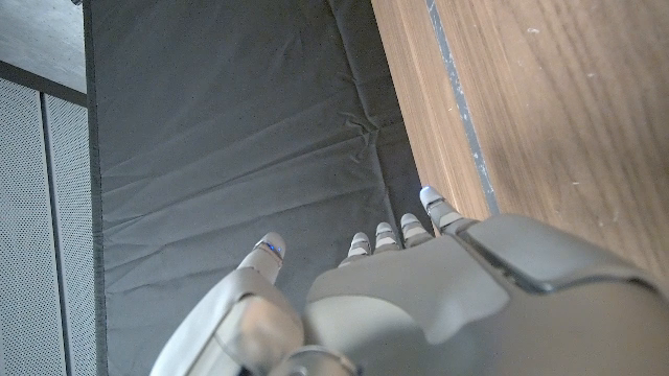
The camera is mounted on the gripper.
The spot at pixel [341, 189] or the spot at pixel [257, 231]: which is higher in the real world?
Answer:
the spot at pixel [257, 231]
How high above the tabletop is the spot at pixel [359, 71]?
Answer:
0.064 metres
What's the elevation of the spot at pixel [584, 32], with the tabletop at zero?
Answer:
0.000 metres
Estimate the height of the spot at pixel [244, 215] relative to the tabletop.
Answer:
0.400 metres
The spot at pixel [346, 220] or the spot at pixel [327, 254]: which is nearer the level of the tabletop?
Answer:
the spot at pixel [346, 220]
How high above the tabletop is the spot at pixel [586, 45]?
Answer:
0.000 metres
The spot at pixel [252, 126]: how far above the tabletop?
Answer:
0.342 metres
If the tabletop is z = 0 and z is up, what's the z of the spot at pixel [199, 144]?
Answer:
0.490 metres
